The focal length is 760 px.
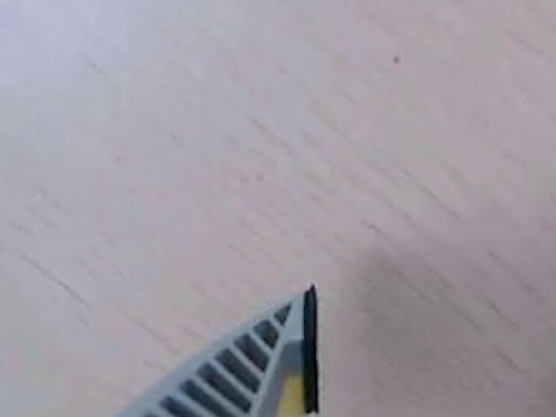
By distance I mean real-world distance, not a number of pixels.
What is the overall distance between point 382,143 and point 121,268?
5.2 cm

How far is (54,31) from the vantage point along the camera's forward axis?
128mm

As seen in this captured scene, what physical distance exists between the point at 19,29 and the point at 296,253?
5.8cm

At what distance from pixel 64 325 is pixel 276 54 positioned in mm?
64

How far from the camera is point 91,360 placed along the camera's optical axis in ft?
0.48

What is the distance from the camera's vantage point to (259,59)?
0.409 feet

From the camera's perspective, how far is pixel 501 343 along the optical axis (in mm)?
137

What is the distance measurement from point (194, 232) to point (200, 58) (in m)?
0.03

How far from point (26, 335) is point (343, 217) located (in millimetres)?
64

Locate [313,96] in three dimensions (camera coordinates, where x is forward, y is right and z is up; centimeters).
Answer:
(12.6, 0.6, 1.8)

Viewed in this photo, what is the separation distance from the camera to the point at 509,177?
12.6 centimetres

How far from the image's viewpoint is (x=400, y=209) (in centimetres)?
13.0

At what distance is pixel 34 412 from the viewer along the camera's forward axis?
153 millimetres

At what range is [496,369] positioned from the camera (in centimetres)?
13.9

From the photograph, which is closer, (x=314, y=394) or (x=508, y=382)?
(x=314, y=394)

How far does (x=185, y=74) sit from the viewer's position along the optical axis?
12.7 centimetres

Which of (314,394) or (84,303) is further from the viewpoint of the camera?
(84,303)

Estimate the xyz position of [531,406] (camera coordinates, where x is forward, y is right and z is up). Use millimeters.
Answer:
(141, 48, -37)

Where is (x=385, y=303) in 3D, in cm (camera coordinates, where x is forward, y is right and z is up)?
(13.7, 1.9, -1.7)

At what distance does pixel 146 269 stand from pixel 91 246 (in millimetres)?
10
